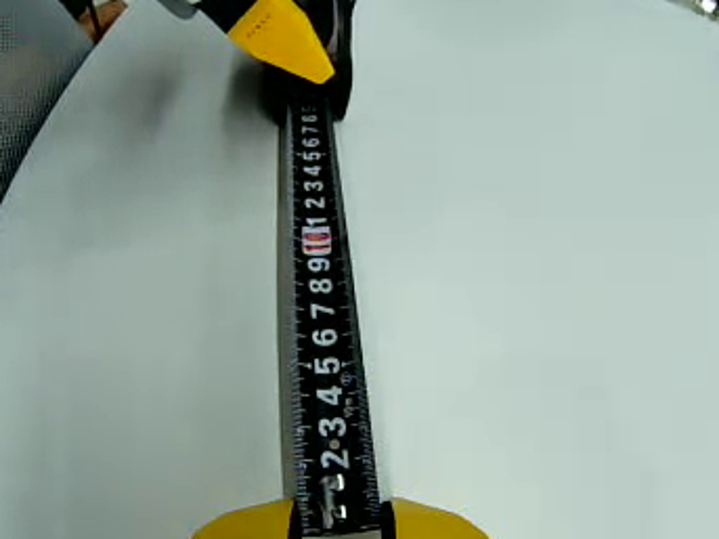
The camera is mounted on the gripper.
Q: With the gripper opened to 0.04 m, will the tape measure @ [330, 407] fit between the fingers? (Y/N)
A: Y.
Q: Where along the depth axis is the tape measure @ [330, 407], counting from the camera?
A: About 0.124 m.
